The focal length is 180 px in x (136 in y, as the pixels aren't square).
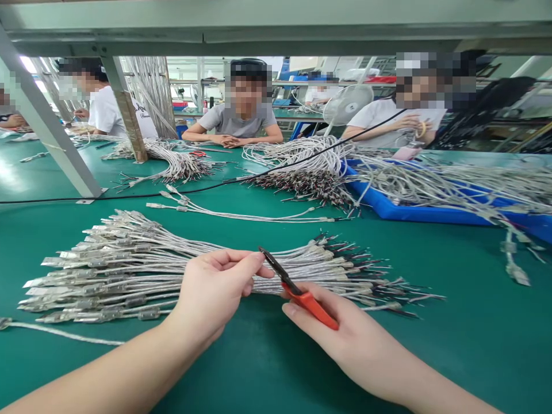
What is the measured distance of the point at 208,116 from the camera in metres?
0.929

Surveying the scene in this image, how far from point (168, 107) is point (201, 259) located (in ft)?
6.594

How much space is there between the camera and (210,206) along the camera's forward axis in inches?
20.41

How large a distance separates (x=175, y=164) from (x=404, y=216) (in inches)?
27.76

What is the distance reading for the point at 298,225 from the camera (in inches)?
18.64

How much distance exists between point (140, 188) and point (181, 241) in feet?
1.015

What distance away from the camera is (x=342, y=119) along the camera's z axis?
2.217 meters

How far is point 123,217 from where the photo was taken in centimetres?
31.1

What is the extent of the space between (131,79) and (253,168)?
1750 millimetres

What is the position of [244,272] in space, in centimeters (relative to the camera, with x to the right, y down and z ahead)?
(-3.3, 9.0, 18.7)

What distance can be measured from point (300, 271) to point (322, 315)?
11.6cm

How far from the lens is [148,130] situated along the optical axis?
106.9 centimetres

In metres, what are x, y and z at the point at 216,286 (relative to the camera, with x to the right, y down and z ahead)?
(-0.056, 0.102, 0.165)

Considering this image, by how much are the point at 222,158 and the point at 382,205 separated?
1.997 ft

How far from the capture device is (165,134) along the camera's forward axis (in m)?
1.666

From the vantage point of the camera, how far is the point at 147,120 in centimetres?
102.7

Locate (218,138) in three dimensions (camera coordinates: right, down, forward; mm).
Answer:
(-300, -496, 911)

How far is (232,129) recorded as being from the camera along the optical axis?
41.02 inches
